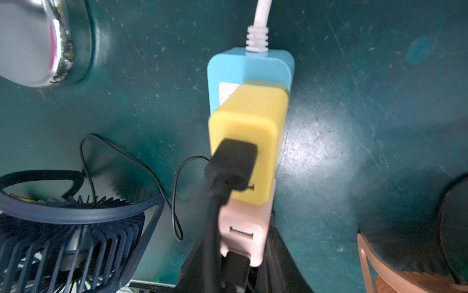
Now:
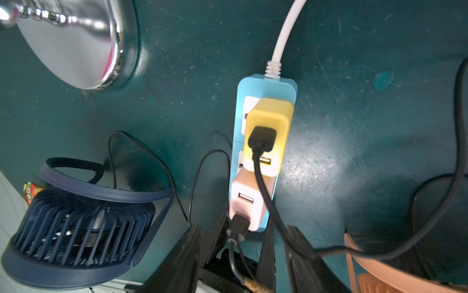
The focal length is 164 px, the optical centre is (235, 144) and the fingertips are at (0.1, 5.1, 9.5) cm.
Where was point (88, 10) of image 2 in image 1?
out of view
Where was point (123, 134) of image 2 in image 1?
[96, 138]
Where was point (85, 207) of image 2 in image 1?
[55, 230]
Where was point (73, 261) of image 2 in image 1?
[46, 291]
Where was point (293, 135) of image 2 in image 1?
[298, 129]
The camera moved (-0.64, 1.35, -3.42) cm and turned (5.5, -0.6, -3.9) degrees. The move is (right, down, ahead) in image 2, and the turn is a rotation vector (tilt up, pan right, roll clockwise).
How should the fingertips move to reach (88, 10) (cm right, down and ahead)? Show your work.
Match in image 1: out of view, so can't triangulate
Depth by eye ≈ 16.0 cm
Right of the camera ≈ -14.4 cm
Down from the camera ≈ -12.2 cm
From the fingertips = (right, down, depth) − fingertips = (-14.4, -12.2, 16.0) − (0.1, 5.1, 9.5) = (-14.5, -17.3, 6.5) cm
If I closed now, would that point be between the fingertips? no
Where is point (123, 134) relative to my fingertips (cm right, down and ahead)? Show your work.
Match in image 1: (96, 138)
Lens distortion: small
Without the rotation = (96, 138) rotated by (-5.5, 0.6, 3.9) degrees = (99, 144)
Parallax in x = 99 − 123 = -24 px
Pixels from centre = 99 − 235 = -136 px
Depth = (focal length × move right − pixels from centre × move ahead) ÷ parallax = (164 × (-0.64) − (-136) × (-3.42)) ÷ (-24) = (-104.96 − 465.12) ÷ (-24) = -570.08 ÷ (-24) = 23.8 cm
Right of the camera ≈ -16.3 cm
Down from the camera ≈ -1.3 cm
From the fingertips = (right, down, depth) − fingertips = (-16.3, -1.3, 23.8) − (0.1, 5.1, 9.5) = (-16.4, -6.4, 14.3) cm
If I closed now, would that point be between the fingertips? no
